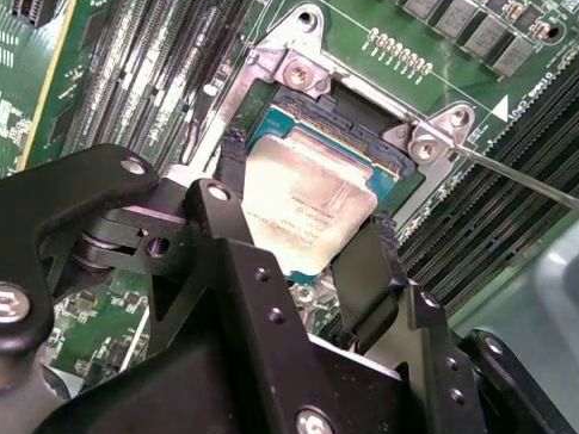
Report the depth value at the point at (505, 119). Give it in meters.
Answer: 0.151 m
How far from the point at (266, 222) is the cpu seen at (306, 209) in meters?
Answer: 0.013 m
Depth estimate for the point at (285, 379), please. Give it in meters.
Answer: 0.066 m
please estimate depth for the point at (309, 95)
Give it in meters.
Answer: 0.144 m
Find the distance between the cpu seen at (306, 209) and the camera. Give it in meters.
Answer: 0.148 m
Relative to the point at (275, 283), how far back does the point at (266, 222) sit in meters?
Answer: 0.066 m
